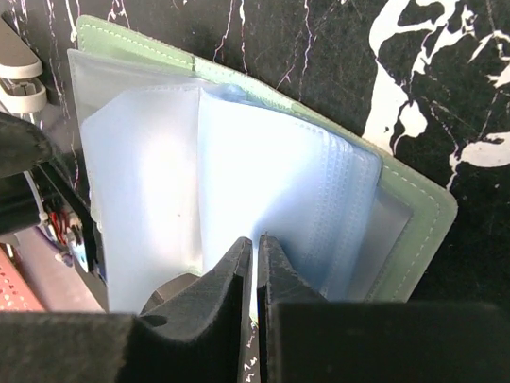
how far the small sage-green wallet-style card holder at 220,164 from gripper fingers 0.032 meters
